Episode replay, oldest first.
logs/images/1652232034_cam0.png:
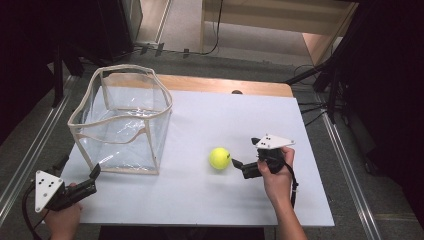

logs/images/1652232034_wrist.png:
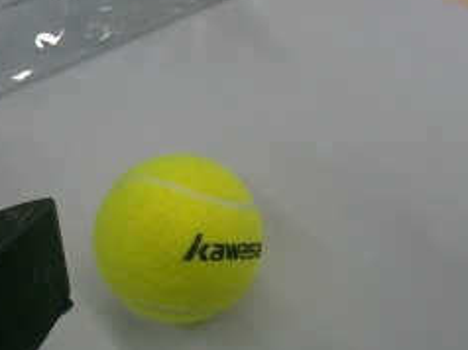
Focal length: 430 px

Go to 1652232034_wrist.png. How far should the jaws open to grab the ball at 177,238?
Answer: Approximately 61 mm
